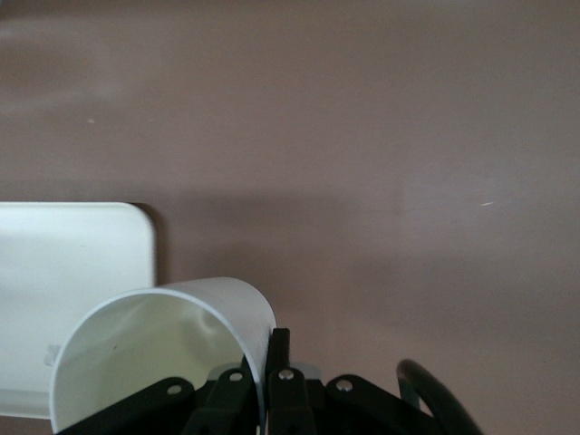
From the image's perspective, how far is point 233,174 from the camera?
331 mm

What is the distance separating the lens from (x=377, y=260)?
317 millimetres

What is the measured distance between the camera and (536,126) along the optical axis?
0.969ft

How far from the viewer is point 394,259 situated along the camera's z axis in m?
0.315

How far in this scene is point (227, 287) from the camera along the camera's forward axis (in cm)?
18.9

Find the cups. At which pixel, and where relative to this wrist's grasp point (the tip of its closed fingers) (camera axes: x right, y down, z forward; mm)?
(154,353), offset (-57, 7, 8)

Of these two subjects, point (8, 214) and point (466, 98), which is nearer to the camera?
point (466, 98)

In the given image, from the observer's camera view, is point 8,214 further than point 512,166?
Yes

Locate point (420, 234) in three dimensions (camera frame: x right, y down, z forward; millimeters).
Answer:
(114, 14, 311)

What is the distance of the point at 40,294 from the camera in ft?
1.183

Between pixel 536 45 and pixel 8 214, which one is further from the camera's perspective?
pixel 8 214

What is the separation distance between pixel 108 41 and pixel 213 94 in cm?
12.2

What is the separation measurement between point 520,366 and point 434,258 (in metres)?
0.119

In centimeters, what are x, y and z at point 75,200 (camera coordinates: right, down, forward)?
(-22.0, -1.9, 35.4)

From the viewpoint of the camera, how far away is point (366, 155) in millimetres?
315

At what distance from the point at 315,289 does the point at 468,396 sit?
16.4 centimetres

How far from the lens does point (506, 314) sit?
0.994 feet

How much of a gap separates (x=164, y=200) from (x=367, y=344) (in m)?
0.235
